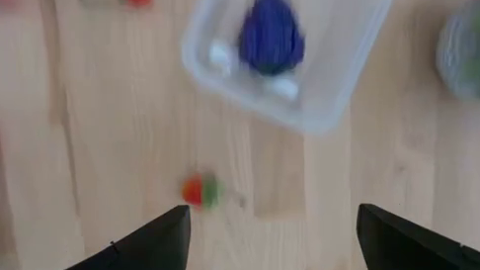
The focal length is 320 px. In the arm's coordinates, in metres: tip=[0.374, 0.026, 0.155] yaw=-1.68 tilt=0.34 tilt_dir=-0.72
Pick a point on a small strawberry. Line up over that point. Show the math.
Small strawberry: at (200, 192)
Going straight down, the gripper lands at: (216, 169)
Offset right in the image ≈ -0.014 m
Offset up in the image ≈ -0.017 m
Image right, in the arm's axes = (cos(yaw), sin(yaw)) = (cos(-1.68), sin(-1.68)) = (-0.109, -0.994)
Image up, in the arm's axes = (-sin(yaw), cos(yaw)) = (0.994, -0.109)
Move = offset right × image right + offset up × image up = -0.014 × (-0.109, -0.994) + (-0.017) × (0.994, -0.109) = (-0.015, 0.016) m
Target = tip + move = (0.374, 0.026) + (-0.015, 0.016) = (0.359, 0.042) m
Length of the move = √((-0.015)² + 0.016²) = 0.022 m
Already lined up (within 0.02 m)? 0.022 ≥ 0.02, so no
